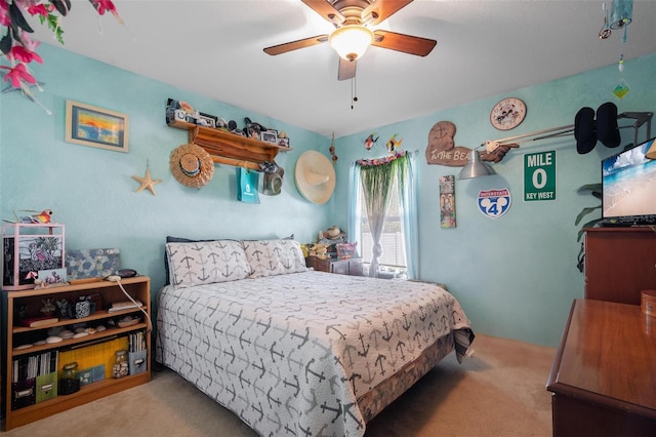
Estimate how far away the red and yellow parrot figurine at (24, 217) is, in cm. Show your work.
Edges: (2, 219), (52, 219)
Physical size ≈ 33.4 cm
Size in the image = 52 - 2 = 50 px
Focal length ≈ 290 px
Distance from the camera = focal length · physical size / size in the image = 290 · 33.4 / 50 = 193.7 cm
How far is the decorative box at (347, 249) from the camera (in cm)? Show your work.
Edges: (336, 251), (356, 251)
Physical size ≈ 26.3 cm
Size in the image = 356 - 336 = 20 px
Distance from the camera = focal length · physical size / size in the image = 290 · 26.3 / 20 = 381.4 cm
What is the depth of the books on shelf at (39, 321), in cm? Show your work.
Edges: (20, 323), (58, 320)
Physical size ≈ 23.8 cm
Size in the image = √((58 - 20)² + (323 - 320)²) = 38 px
Distance from the camera = focal length · physical size / size in the image = 290 · 23.8 / 38 = 181.6 cm
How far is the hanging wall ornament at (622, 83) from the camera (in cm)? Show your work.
Edges: (622, 55), (616, 96)
Physical size ≈ 22.1 cm
Size in the image = √((622 - 616)² + (96 - 55)²) = 41 px
Distance from the camera = focal length · physical size / size in the image = 290 · 22.1 / 41 = 156.3 cm
